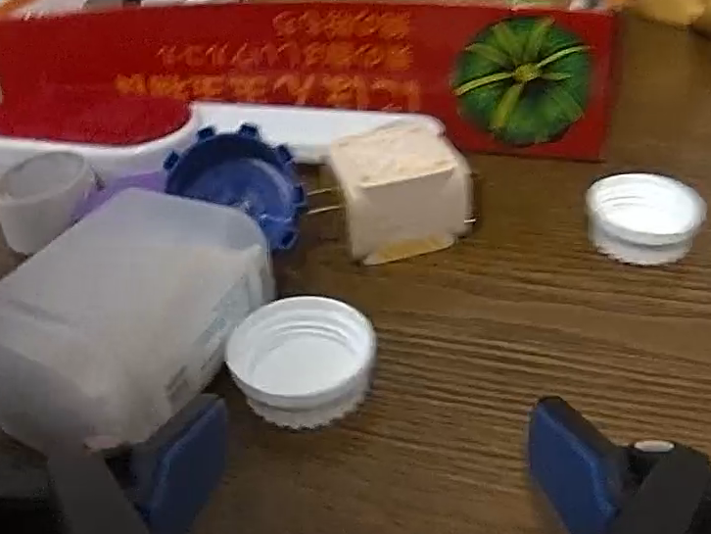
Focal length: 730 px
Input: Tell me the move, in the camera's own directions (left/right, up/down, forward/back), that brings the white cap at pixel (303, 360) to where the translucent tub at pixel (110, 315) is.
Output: left by 4.9 centimeters / up by 1.3 centimeters / back by 1.7 centimeters
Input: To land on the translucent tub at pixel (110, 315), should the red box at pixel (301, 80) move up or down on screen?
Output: down
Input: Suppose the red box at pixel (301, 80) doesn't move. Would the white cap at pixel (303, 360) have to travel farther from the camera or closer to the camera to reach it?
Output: farther
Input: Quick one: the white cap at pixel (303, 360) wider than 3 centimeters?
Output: yes
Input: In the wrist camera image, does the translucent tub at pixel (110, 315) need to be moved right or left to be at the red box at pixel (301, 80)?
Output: right
